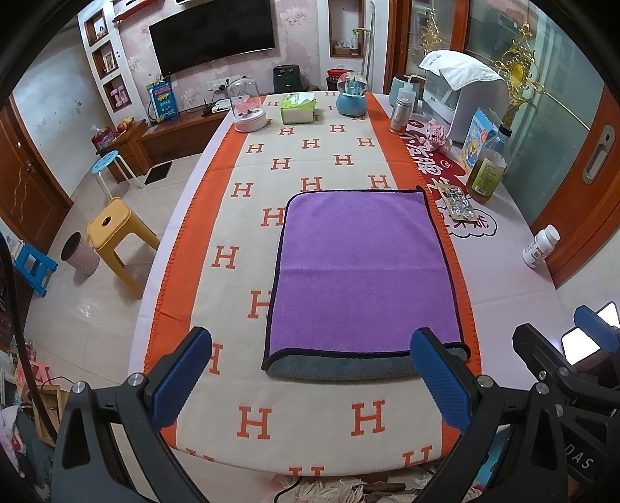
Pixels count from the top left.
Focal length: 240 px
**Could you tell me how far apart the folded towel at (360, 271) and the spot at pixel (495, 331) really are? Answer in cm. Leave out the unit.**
26.3

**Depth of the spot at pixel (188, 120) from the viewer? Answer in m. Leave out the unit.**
1.648

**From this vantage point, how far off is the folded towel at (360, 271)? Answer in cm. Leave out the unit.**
36.6

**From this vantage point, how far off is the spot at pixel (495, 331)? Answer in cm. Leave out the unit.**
29.8

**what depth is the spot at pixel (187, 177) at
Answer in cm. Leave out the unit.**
174.3

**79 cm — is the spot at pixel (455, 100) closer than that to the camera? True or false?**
True

